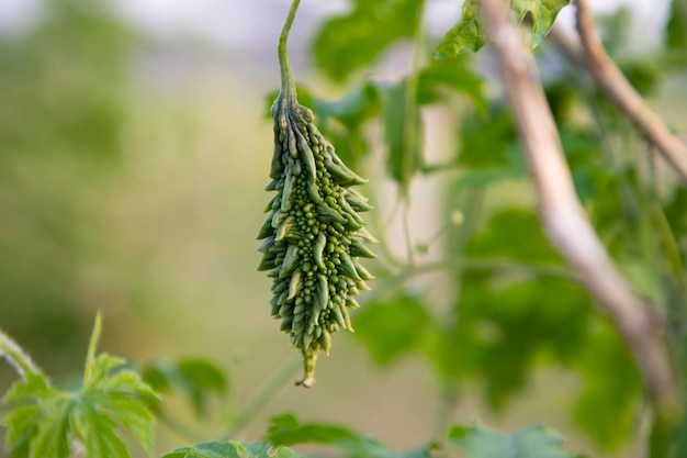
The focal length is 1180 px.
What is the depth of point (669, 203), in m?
0.668
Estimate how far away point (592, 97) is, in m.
0.660
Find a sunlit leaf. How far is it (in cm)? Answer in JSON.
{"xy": [402, 133], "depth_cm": 59.4}
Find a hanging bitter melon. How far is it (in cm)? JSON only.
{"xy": [311, 233], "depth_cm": 42.9}
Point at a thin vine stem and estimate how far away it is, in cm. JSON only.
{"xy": [265, 395], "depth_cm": 58.5}
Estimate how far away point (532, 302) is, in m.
0.782
